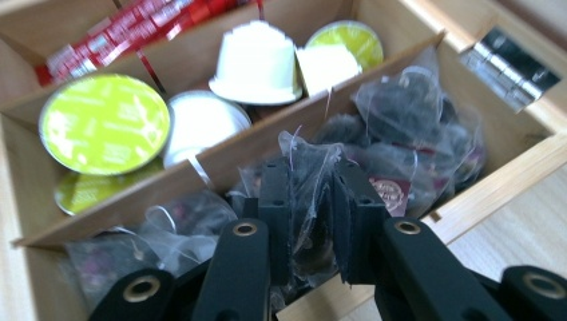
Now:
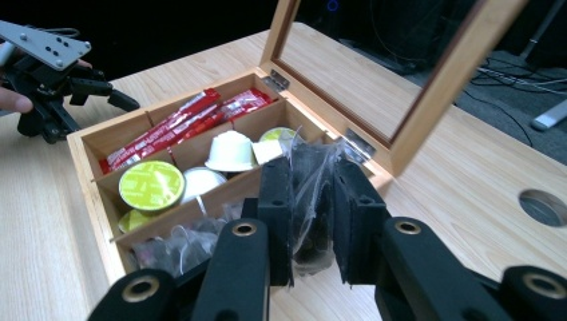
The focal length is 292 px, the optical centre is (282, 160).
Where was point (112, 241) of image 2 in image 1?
[18, 244]
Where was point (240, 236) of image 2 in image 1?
on the gripper
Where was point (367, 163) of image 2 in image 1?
[531, 106]
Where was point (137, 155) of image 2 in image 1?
[91, 62]
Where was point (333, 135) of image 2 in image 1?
[459, 43]
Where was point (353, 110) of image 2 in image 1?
out of view
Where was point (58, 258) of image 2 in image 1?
out of view
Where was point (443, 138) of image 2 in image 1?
out of view
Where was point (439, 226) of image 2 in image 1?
out of view
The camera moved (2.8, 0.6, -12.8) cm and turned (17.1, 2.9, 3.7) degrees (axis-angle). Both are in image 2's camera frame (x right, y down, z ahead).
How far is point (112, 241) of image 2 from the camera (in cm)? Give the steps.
Same point in image 1: (18, 244)
Lens distortion: small
With the camera's turn undone = (18, 244) rotated by (-17.1, -2.9, -3.7) degrees = (-47, 382)
Disparity in x = -47 - 112 = -159 px
Pixels from centre = -47 - 282 = -329 px
Depth = (focal length × move right - pixels from centre × move ahead) / disparity = (292 × 2.8 - (-329) × (-12.8)) / (-159) = (817.6 - 4211.2) / (-159) = -3393.6 / (-159) = 21.3 cm
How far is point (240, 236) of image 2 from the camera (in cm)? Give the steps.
Same point in image 1: it moves with the camera, so can't triangulate
Depth ≈ 6.8 cm
